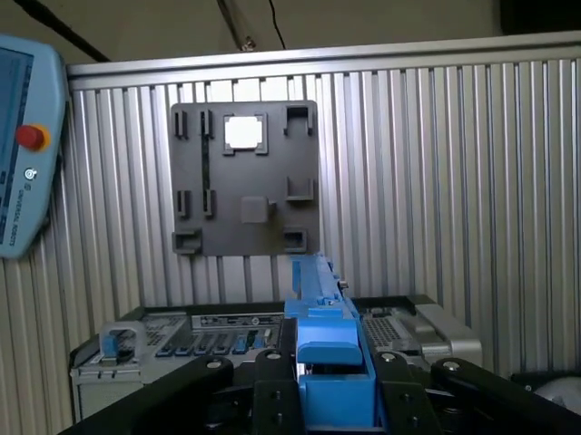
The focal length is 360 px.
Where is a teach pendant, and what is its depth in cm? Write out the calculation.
Location: (23, 154)
Opposite edges: (34, 41), (34, 239)
Apparent span = 239 - 41 = 198 px
Physical span: about 26.5 cm
Depth = focal length * physical span / apparent span = 360 * 26.5 / 198 = 48.2 cm
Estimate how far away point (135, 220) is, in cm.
51.5
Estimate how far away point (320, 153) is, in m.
0.507
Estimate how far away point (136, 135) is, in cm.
50.9
